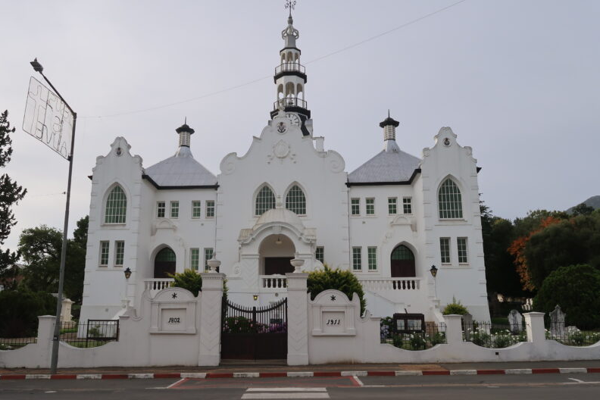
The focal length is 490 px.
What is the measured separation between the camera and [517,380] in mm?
13499

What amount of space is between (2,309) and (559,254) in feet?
141

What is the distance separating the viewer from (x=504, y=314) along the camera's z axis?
56.0m

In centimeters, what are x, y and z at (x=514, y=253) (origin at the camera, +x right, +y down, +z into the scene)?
(2162, 546, 5083)

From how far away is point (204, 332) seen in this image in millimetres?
16270

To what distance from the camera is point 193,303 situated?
16.5 metres

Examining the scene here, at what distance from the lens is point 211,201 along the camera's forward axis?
33.7 m

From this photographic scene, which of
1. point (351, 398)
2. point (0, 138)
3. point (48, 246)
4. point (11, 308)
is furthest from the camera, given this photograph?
point (48, 246)

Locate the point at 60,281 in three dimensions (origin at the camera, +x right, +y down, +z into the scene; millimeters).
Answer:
(-8088, 2755, 15825)

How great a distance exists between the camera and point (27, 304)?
2761 cm

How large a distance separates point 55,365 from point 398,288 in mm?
19413

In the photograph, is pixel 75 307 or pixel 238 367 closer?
pixel 238 367

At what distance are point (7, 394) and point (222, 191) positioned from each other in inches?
891

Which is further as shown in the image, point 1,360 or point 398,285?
point 398,285

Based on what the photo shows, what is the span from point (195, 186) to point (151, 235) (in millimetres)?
4522

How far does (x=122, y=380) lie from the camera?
550 inches

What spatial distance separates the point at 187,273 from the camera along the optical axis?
25.1 meters

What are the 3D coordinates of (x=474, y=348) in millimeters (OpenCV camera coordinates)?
(6054, 5194, 17224)

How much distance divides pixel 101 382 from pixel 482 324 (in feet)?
47.9

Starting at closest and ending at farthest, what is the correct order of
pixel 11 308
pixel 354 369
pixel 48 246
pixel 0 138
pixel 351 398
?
1. pixel 351 398
2. pixel 354 369
3. pixel 11 308
4. pixel 0 138
5. pixel 48 246

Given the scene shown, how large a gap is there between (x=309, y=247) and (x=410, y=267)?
7.69 metres

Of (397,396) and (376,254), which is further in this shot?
(376,254)

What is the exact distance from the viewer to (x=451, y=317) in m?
17.2
